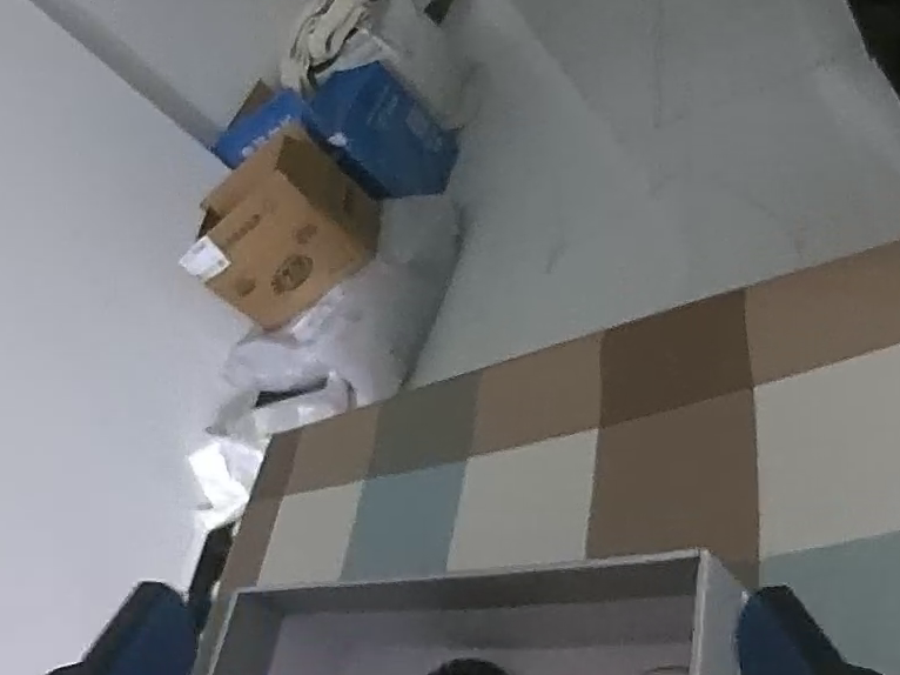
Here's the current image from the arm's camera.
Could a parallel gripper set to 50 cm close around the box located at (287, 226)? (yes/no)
yes
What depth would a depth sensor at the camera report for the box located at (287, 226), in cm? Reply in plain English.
Somewhere near 109.9 cm.
